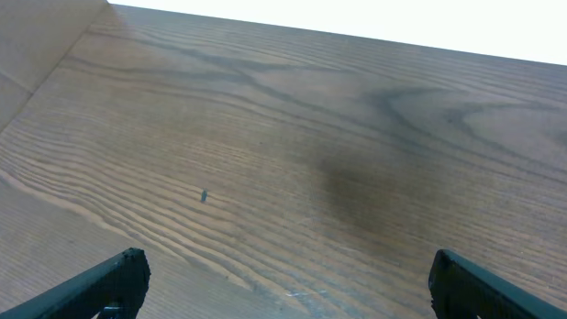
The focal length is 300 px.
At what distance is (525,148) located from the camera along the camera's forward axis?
0.309 metres

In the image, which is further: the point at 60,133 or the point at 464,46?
the point at 60,133

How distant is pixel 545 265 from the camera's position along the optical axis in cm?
26.2

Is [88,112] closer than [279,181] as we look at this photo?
No

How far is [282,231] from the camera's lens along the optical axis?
313 mm

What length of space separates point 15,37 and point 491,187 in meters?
0.656

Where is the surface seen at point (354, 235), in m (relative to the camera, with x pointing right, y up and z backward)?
(0.072, -0.076, -0.300)

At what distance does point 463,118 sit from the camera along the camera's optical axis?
1.098 feet

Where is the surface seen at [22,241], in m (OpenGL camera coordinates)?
(-0.319, -0.100, -0.360)

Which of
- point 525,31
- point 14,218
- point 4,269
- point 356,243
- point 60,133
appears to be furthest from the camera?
point 60,133

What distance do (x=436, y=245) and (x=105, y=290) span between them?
287 millimetres

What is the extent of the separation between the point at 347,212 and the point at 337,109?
129 mm

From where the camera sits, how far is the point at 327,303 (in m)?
0.277

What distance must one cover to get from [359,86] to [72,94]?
432 mm

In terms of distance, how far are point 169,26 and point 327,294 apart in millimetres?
467

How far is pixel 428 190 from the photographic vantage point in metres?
0.307

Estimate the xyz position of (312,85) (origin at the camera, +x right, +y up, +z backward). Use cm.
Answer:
(3.8, 9.6, -38.9)

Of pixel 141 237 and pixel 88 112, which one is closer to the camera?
pixel 141 237

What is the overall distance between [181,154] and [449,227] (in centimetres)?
31.3

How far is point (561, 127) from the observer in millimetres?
312

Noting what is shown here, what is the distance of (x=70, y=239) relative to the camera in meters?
0.351

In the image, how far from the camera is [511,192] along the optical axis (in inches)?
11.52

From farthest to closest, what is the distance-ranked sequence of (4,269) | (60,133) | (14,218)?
(60,133) → (14,218) → (4,269)
